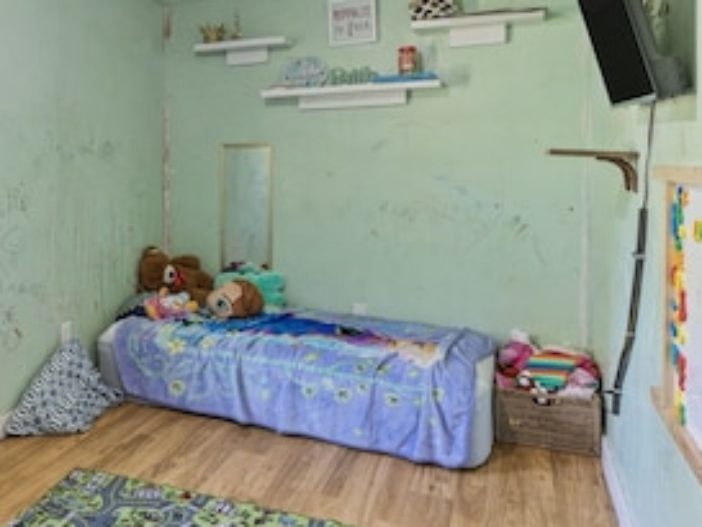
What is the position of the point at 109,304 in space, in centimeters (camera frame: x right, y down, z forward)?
(-145, 26, 378)

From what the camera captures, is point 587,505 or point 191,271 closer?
point 587,505

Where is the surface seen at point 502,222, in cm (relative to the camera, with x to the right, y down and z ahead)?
(76, -26, 395)

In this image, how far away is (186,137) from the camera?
4.27 meters

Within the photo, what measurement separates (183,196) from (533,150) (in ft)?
6.92

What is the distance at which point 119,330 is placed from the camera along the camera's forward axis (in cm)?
356

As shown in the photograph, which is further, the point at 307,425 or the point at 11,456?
the point at 307,425

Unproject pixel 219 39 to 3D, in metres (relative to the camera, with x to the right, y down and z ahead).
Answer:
(-0.84, -1.46, 4.06)

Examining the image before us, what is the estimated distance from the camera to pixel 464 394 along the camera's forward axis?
10.6ft

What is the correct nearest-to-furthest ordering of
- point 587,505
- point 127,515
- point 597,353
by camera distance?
point 127,515 → point 587,505 → point 597,353

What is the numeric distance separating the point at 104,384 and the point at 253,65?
216cm

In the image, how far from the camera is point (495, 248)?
3.97 metres

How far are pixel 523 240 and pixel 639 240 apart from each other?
1.52 metres

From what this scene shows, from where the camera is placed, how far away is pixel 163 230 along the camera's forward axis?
4340mm

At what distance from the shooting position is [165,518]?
2535 mm

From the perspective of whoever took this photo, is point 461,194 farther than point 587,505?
Yes

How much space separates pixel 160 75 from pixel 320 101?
3.67 feet

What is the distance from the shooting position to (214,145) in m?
4.24

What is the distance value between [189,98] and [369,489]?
259 centimetres

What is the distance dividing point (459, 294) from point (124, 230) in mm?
1965

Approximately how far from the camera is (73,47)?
3.21 meters

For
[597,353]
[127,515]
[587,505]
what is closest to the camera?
[127,515]

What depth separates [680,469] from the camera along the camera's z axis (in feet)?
6.63
